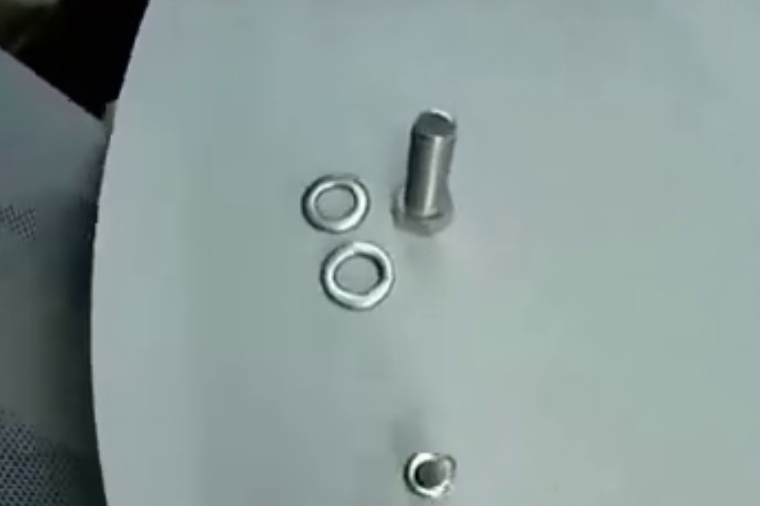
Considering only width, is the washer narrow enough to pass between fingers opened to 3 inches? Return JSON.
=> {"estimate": true}
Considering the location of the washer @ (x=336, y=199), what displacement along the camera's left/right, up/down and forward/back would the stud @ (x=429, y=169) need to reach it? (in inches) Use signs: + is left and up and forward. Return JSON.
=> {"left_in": 2.0, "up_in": -0.1, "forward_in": 1.9}
